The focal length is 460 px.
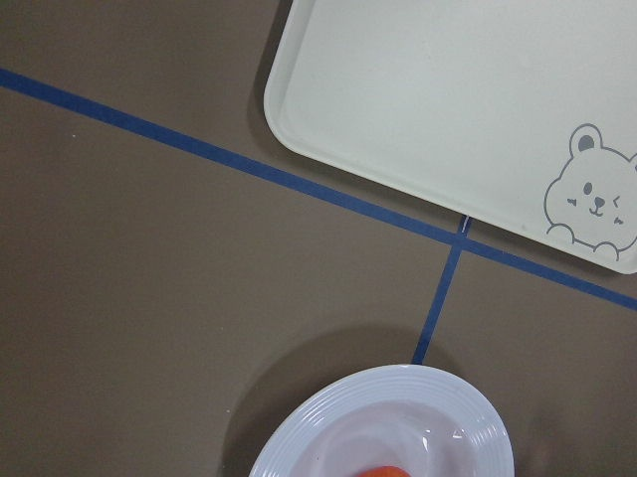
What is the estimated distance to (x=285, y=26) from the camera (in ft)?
1.005

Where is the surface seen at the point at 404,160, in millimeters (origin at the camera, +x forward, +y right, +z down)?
(350, 65, -61)

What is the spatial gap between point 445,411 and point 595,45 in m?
0.328

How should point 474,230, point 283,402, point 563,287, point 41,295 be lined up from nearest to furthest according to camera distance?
point 41,295 → point 283,402 → point 474,230 → point 563,287

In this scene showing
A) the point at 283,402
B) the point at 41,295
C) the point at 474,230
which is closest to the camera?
the point at 41,295

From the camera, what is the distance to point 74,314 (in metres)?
0.302

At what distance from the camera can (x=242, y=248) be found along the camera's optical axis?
0.327 metres

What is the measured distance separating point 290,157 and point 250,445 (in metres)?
0.216

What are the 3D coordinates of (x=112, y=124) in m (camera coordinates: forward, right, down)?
(0.294, -0.131, -0.074)

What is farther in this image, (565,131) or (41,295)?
(565,131)

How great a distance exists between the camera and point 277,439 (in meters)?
0.310

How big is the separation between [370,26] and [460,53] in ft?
0.245

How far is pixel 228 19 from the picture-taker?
12.04 inches

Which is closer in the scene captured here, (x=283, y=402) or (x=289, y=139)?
(x=289, y=139)

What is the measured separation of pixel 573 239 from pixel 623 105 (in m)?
0.126

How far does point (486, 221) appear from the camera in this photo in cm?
36.5

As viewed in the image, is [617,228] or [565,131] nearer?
[565,131]

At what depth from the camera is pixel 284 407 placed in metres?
0.350

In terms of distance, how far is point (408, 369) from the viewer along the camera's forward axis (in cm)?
33.6

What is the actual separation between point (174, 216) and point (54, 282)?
8.6 centimetres

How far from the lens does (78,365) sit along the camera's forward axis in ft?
1.003

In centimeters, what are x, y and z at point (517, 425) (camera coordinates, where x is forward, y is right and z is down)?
(41.5, 17.8, 16.6)

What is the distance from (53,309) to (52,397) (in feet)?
0.196
